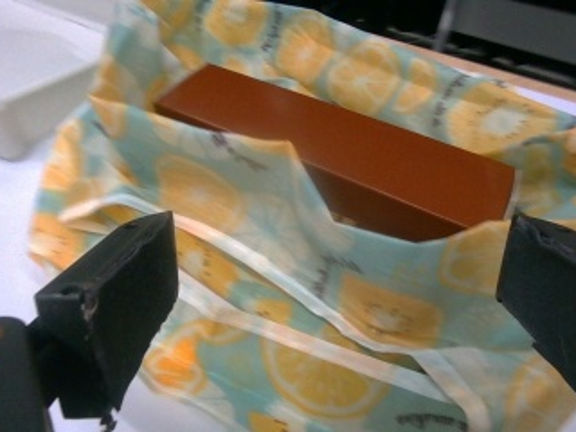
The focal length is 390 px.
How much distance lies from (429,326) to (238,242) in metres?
0.090

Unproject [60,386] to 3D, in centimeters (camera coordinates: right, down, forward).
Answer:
(-3.8, 2.8, 6.6)

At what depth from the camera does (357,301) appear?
6.39 inches

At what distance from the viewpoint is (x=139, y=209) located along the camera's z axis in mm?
193

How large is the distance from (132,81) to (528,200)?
0.205 metres

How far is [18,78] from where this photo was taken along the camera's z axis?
0.332 m

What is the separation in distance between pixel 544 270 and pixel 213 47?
0.903 feet

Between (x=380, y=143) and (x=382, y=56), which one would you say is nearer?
(x=380, y=143)

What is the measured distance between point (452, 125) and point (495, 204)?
0.055 m

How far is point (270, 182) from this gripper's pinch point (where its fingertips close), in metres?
0.060

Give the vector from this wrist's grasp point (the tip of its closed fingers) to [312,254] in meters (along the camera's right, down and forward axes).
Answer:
(-0.001, 0.010, 0.058)

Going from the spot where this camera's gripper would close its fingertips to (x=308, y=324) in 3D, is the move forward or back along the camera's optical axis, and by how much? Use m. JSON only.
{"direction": "forward", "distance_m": 0.052}

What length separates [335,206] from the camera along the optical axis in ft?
0.617

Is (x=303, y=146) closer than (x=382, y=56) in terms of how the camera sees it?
Yes

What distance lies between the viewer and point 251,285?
0.573 ft

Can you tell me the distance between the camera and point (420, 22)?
6.248 feet

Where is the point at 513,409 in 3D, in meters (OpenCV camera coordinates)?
(0.084, 0.072, 0.143)

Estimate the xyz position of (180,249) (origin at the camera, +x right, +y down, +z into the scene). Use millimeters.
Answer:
(-50, 16, 186)

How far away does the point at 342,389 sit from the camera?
15.0 cm

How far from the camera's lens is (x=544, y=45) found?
150.7cm

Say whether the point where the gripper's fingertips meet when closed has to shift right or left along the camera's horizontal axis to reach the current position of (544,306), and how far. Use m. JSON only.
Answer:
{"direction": "right", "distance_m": 0.039}

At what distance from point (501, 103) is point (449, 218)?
0.246ft

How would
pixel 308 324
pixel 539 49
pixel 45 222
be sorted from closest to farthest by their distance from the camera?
pixel 308 324 < pixel 45 222 < pixel 539 49

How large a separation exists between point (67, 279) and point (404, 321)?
4.95 inches

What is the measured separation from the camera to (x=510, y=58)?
5.887ft

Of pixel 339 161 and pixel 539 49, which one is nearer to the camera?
pixel 339 161

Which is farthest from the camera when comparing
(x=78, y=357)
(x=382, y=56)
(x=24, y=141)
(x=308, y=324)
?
(x=24, y=141)
